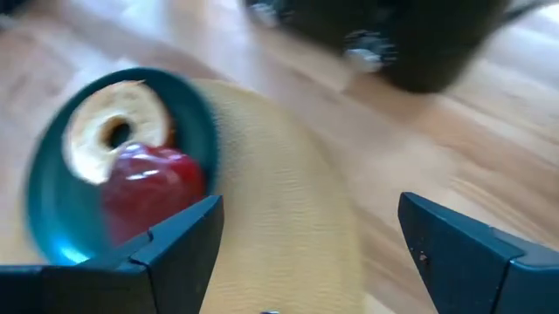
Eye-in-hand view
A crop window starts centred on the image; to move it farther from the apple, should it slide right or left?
right
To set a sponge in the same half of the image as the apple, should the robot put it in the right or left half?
left
